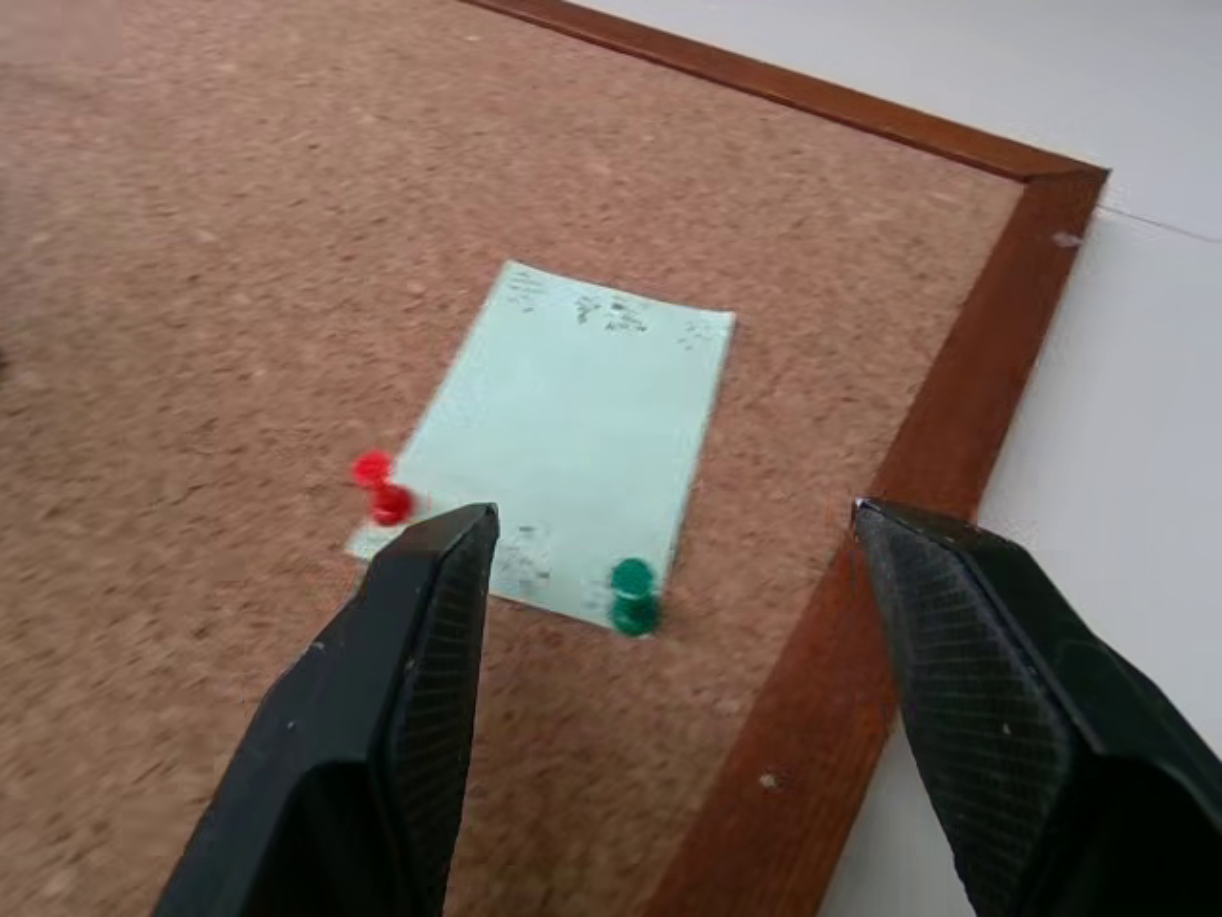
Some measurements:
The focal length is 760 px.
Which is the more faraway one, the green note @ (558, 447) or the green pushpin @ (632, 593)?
The green note
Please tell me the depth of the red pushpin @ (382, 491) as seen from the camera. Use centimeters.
12.2 centimeters
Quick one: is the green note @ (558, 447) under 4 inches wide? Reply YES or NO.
YES
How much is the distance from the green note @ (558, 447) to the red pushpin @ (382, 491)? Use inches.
1.3 inches
